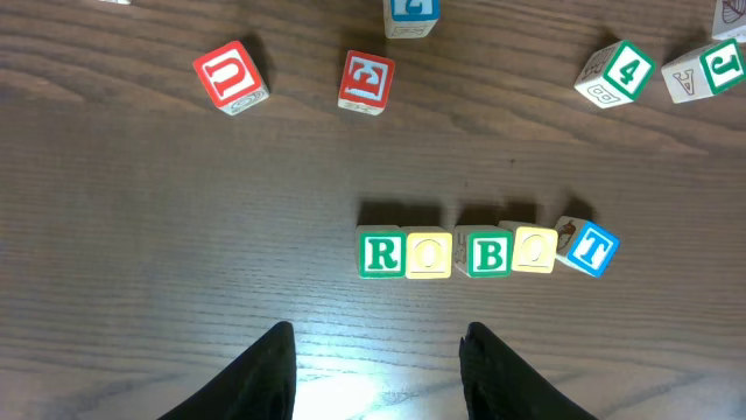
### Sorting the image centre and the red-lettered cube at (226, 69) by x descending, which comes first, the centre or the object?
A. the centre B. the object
A.

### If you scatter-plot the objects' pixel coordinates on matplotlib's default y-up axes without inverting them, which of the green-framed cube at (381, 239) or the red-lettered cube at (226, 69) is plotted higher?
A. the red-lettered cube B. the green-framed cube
B.

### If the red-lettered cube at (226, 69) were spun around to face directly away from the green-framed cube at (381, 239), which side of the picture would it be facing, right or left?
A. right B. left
B.

